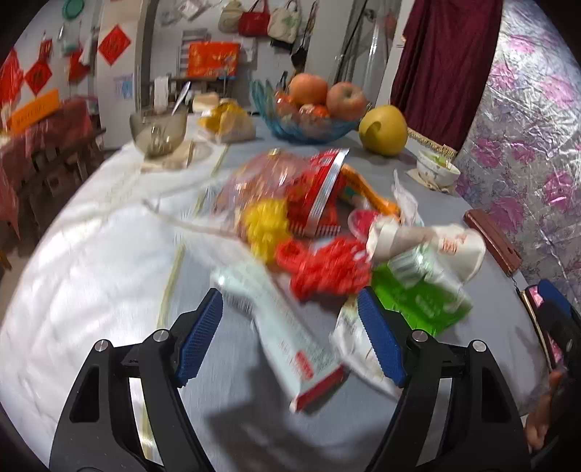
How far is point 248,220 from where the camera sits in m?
0.18

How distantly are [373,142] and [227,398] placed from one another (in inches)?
22.10

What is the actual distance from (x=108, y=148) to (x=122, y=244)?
277.2 centimetres

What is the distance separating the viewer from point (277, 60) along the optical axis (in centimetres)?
198.3

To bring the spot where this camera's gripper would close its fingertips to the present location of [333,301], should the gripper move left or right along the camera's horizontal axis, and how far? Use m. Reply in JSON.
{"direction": "right", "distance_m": 0.036}

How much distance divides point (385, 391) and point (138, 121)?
43.9cm

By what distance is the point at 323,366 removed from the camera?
119mm

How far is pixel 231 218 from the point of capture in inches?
8.74

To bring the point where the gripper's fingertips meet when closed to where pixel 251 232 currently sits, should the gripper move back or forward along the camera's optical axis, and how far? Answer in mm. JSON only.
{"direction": "forward", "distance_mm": 50}

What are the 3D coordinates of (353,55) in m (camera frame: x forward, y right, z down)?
(1.929, 0.734, -2.097)

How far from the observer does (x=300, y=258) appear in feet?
0.54

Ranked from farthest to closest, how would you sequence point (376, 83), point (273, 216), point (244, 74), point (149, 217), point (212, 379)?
1. point (244, 74)
2. point (376, 83)
3. point (149, 217)
4. point (273, 216)
5. point (212, 379)

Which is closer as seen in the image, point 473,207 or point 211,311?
point 211,311

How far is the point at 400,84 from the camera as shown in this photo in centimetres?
91.4

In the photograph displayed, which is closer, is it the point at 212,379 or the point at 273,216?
the point at 212,379

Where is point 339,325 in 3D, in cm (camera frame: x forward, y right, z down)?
(14.7, 3.4, 6.5)

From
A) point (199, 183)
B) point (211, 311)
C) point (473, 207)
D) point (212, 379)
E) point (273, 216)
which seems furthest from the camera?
point (473, 207)

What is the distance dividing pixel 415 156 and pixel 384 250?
60.5 cm

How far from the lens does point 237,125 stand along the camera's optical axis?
38.7cm

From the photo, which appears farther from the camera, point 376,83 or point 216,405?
point 376,83

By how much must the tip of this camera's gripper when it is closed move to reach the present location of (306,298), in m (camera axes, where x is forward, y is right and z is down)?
(0.046, 0.013, 0.018)

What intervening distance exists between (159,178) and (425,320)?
0.35 m

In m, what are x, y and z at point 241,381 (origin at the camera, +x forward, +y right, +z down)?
(0.119, -0.032, 0.096)

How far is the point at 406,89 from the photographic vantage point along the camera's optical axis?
2.938 ft

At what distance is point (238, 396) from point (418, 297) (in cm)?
14.0

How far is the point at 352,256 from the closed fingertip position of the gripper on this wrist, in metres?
0.05

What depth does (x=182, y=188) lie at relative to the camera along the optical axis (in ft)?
0.85
